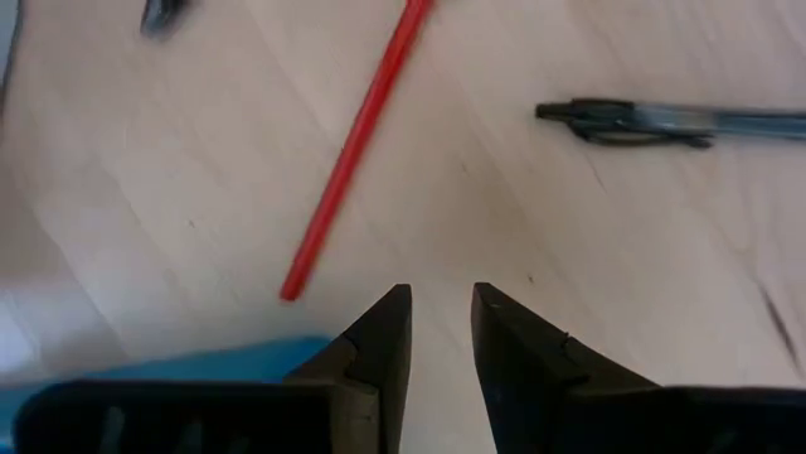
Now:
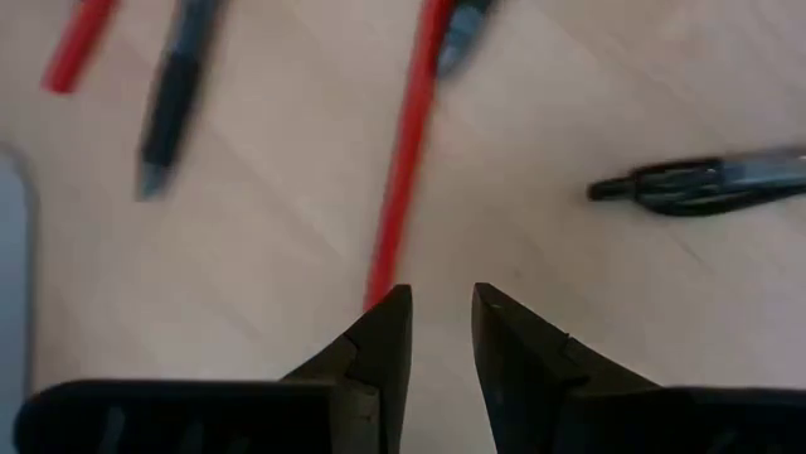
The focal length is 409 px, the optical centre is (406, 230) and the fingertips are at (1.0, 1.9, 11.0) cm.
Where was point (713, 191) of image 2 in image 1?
[624, 126]
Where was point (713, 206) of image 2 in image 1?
[625, 141]
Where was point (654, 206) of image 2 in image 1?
[582, 130]
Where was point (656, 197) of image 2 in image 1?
[585, 122]
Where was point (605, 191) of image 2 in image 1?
[547, 111]
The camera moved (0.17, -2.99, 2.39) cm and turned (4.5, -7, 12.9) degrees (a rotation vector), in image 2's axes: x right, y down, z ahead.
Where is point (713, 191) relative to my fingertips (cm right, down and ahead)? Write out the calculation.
Same point in image 1: (624, 126)
Lens distortion: small
With the camera's turn undone = (624, 126) rotated by (-4.5, 7, -12.9) degrees = (659, 99)
Disparity in y = 99 − 191 = -92 px
Pixels from centre = 99 − 230 = -131 px
Depth = (focal length × move down − pixels from centre × move ahead) ÷ disparity = (409 × (-2.99) − (-131) × 2.39) ÷ (-92) = (-1222.91 − (-313.09)) ÷ (-92) = -909.82 ÷ (-92) = 9.9 cm
Right of the camera = (x − centre x) × depth ÷ focal length = (713 − 406) × 9.9 ÷ 409 = 7.4 cm
Down from the camera = (y − centre y) × depth ÷ focal length = (191 − 230) × 9.9 ÷ 409 = -0.9 cm
From the fingertips = (right, down, depth) − fingertips = (7.4, -0.9, 9.9) − (1.0, 1.9, 11.0) = (6.4, -2.8, -1.1) cm
Would closing now pinch that exact spot? no
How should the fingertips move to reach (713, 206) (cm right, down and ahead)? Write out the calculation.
Same point in image 1: (625, 141)
Lens distortion: small
With the camera's turn undone = (625, 141) rotated by (-4.5, 7, -12.9) degrees = (665, 114)
Disparity in y = 114 − 206 = -92 px
Pixels from centre = 114 − 230 = -116 px
Depth = (focal length × move down − pixels from centre × move ahead) ÷ disparity = (409 × (-2.99) − (-116) × 2.39) ÷ (-92) = (-1222.91 − (-277.24)) ÷ (-92) = -945.67 ÷ (-92) = 10.3 cm
Right of the camera = (x − centre x) × depth ÷ focal length = (713 − 406) × 10.3 ÷ 409 = 7.7 cm
Down from the camera = (y − centre y) × depth ÷ focal length = (206 − 230) × 10.3 ÷ 409 = -0.6 cm
From the fingertips = (right, down, depth) − fingertips = (7.7, -0.6, 10.3) − (1.0, 1.9, 11.0) = (6.7, -2.5, -0.7) cm
Would closing now pinch that exact spot? no
